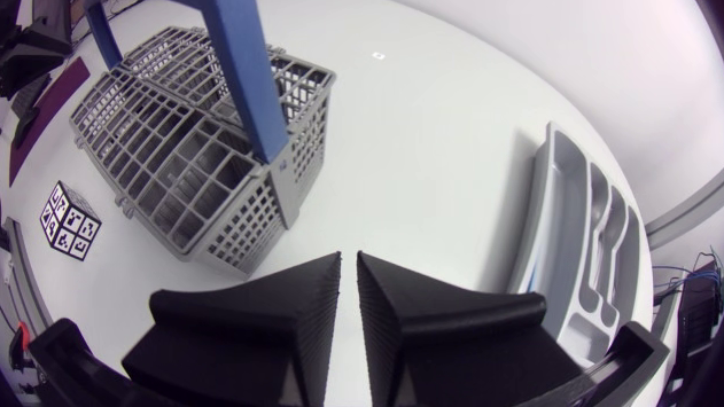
The estimated depth of the spot at column 414, row 47 from the camera is 0.391 m.
From the camera's viewpoint, the farther of the spot at column 499, row 173 and the spot at column 529, row 40 is the spot at column 529, row 40.
The scene depth at the spot at column 222, row 237 is 0.130 m.
The camera is separated from the spot at column 433, row 209 by 0.267 m.
